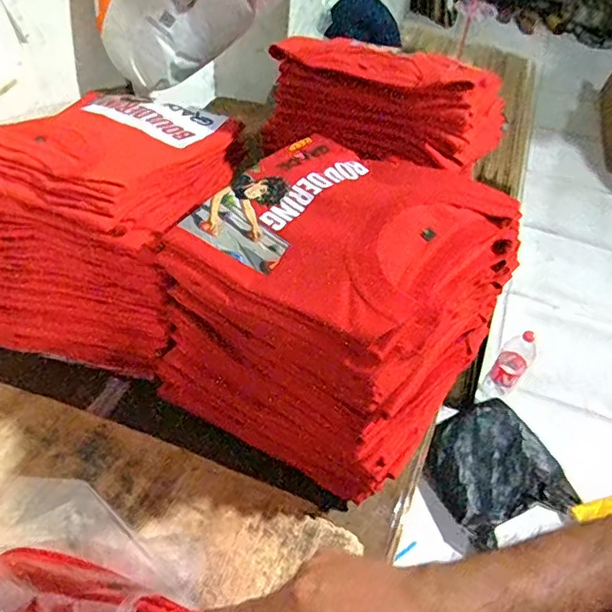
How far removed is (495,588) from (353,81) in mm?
551

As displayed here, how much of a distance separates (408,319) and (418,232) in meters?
0.101

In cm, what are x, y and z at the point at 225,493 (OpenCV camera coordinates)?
(-9.2, 21.4, 63.1)

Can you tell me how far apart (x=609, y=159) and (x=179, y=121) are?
235.7 cm

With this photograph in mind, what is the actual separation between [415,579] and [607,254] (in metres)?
2.211

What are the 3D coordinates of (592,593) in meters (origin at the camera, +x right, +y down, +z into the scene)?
(0.178, 0.179, 0.344)

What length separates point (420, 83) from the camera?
2.029 feet

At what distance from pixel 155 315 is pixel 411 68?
1.405 ft

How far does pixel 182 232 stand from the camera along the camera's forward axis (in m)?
0.559

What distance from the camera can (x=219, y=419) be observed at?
2.200 ft

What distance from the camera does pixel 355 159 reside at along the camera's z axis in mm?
626

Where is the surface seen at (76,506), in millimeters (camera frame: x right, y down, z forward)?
(-245, 215, 591)

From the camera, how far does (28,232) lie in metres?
0.604

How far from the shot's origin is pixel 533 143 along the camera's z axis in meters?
2.434

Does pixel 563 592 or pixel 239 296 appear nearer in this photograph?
pixel 563 592

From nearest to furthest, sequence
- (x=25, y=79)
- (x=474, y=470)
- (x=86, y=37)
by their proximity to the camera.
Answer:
1. (x=25, y=79)
2. (x=86, y=37)
3. (x=474, y=470)

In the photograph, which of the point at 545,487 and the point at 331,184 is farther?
the point at 545,487

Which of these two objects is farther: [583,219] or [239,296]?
[583,219]

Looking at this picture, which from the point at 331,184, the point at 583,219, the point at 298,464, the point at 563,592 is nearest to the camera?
the point at 563,592

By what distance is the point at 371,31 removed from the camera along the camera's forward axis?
3.935ft

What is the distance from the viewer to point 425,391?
57.6cm

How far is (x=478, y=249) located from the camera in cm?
50.9

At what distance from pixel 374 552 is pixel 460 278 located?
31.2 centimetres
